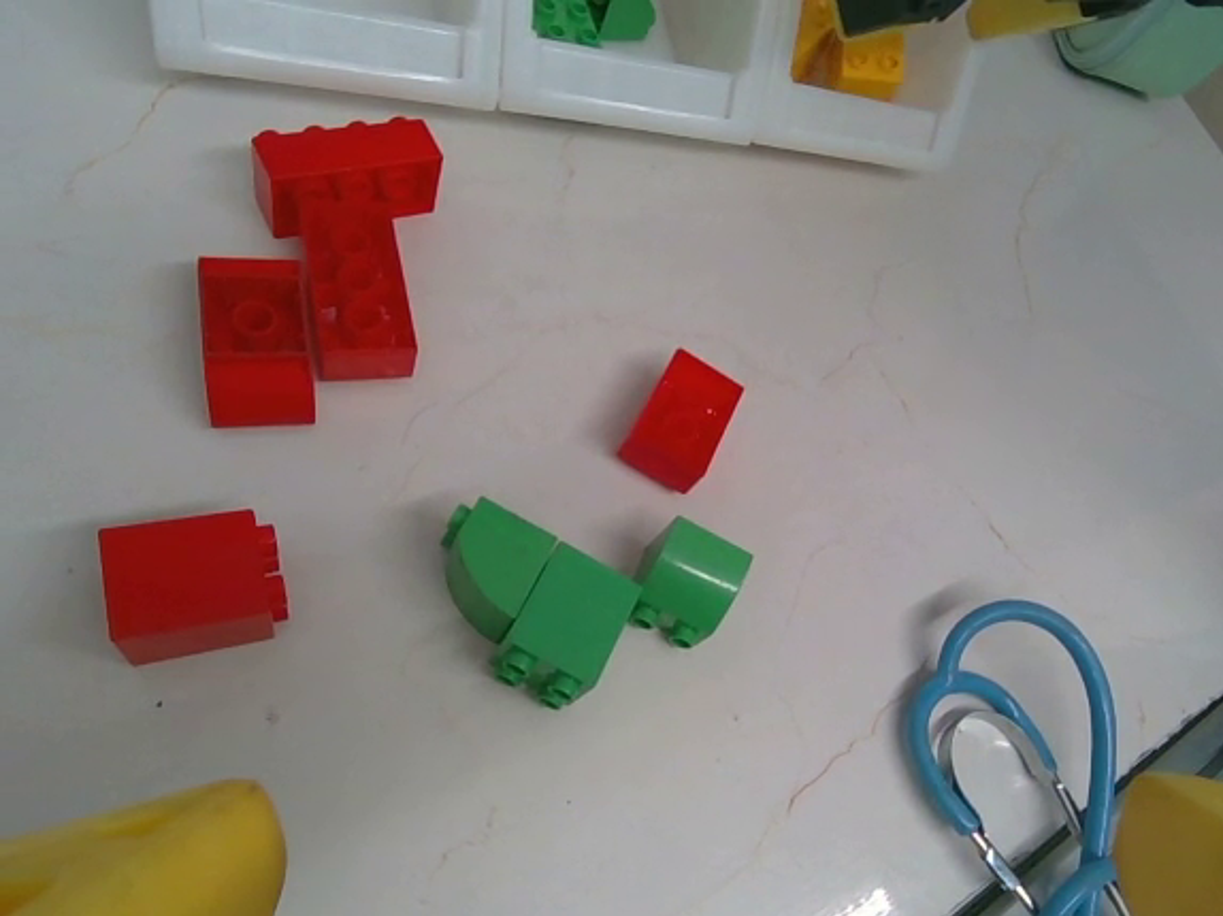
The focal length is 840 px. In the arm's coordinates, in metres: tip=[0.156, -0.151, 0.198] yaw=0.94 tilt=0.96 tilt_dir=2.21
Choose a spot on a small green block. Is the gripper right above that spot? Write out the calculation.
Small green block: at (689, 576)
Spot straight below the gripper: (451, 877)
Error right in the image ~ 0.065 m
Error up in the image ~ 0.096 m
Image right, in the arm's axes = (cos(yaw), sin(yaw)) = (cos(0.94), sin(0.94)) = (0.590, 0.808)
Image up, in the arm's axes = (-sin(yaw), cos(yaw)) = (-0.808, 0.590)
Move = error right * image right + error up * image up = 0.065 * (0.590, 0.808) + 0.096 * (-0.808, 0.590) = (-0.039, 0.109) m
Target = tip + move = (0.156, -0.151) + (-0.039, 0.109) = (0.117, -0.042) m
Length of the move = sqrt((-0.039)**2 + 0.109**2) = 0.116 m
Lined up (within 0.02 m)? 0.116 >= 0.02, so no
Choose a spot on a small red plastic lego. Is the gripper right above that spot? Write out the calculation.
Small red plastic lego: at (258, 367)
Spot straight below the gripper: (451, 877)
Error right in the image ~ -0.081 m
Error up in the image ~ 0.146 m
Image right, in the arm's axes = (cos(yaw), sin(yaw)) = (cos(0.94), sin(0.94)) = (0.590, 0.808)
Image up, in the arm's axes = (-sin(yaw), cos(yaw)) = (-0.808, 0.590)
Move = error right * image right + error up * image up = -0.081 * (0.590, 0.808) + 0.146 * (-0.808, 0.590) = (-0.166, 0.021) m
Target = tip + move = (0.156, -0.151) + (-0.166, 0.021) = (-0.010, -0.130) m
Length of the move = sqrt((-0.166)**2 + 0.021**2) = 0.167 m
Lined up (within 0.02 m)? 0.167 >= 0.02, so no
